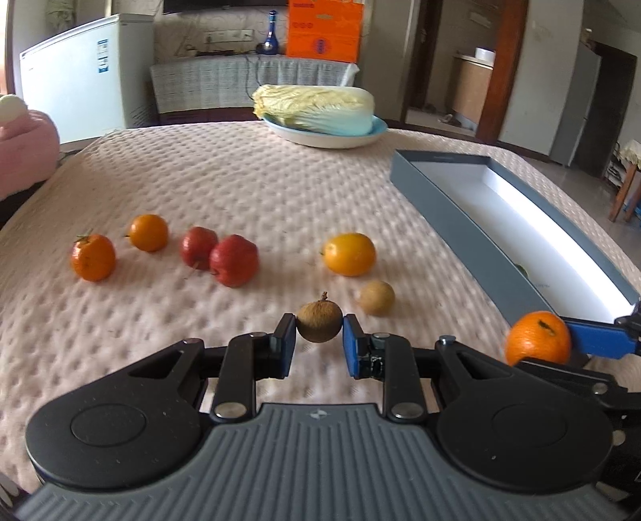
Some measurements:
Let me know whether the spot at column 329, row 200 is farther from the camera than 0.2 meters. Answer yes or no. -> yes
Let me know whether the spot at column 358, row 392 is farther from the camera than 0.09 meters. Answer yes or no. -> yes
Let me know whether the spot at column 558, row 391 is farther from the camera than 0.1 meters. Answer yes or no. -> no
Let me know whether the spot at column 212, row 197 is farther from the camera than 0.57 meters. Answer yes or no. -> no
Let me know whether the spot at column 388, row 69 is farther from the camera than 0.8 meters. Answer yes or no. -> yes
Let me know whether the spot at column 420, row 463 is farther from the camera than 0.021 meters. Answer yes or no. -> yes
